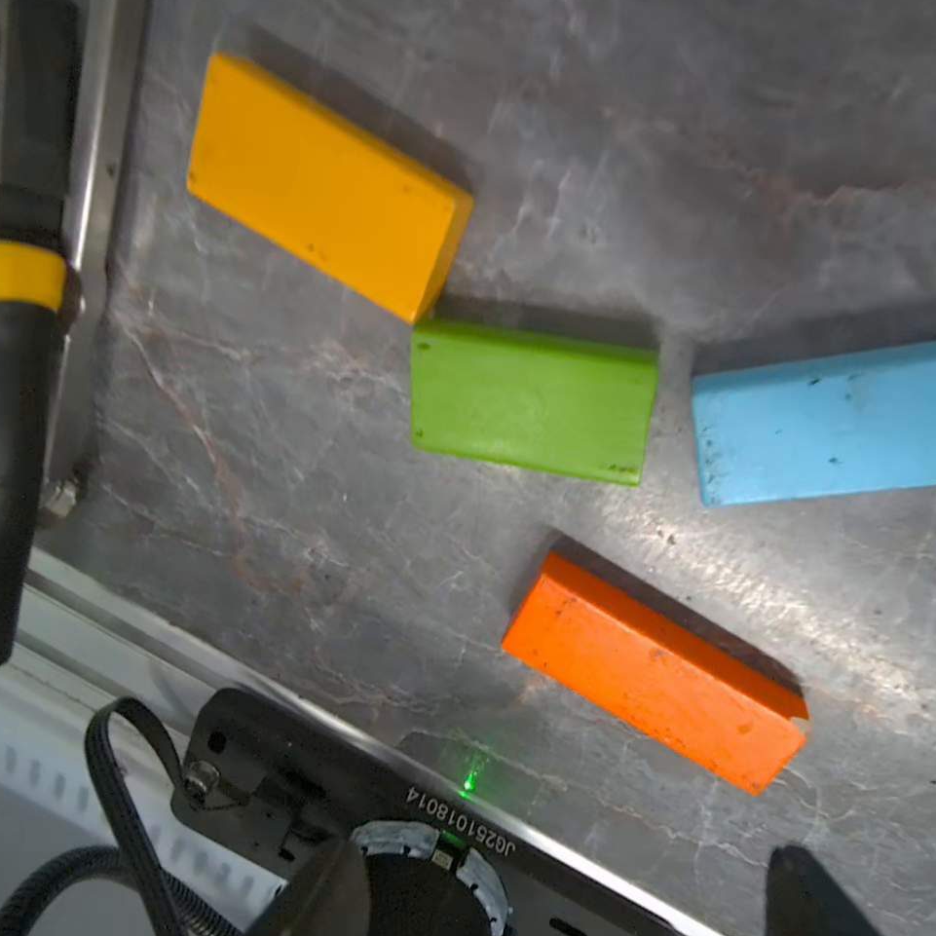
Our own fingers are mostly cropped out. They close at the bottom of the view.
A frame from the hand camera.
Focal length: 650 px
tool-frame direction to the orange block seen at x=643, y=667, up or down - down
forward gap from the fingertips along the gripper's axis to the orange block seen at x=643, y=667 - 0.09 meters
